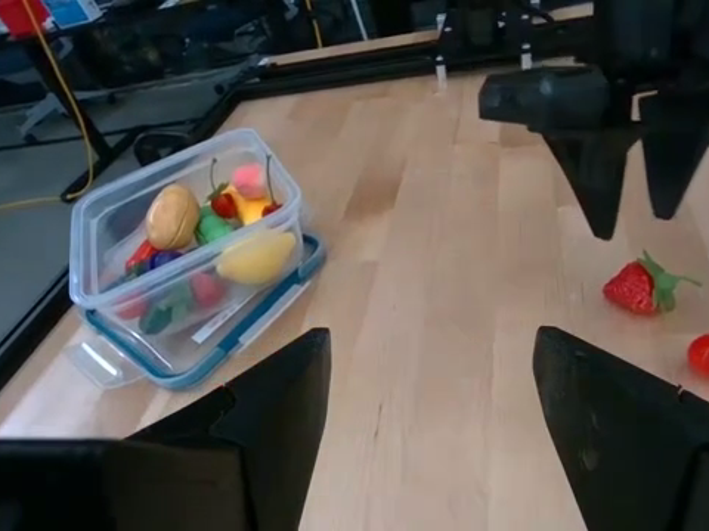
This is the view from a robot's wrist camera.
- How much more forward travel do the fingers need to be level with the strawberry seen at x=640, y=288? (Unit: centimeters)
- approx. 17.1 cm
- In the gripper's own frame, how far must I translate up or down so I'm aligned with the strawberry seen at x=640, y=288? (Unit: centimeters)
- 5.3 cm down
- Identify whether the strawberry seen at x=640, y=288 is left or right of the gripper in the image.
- right
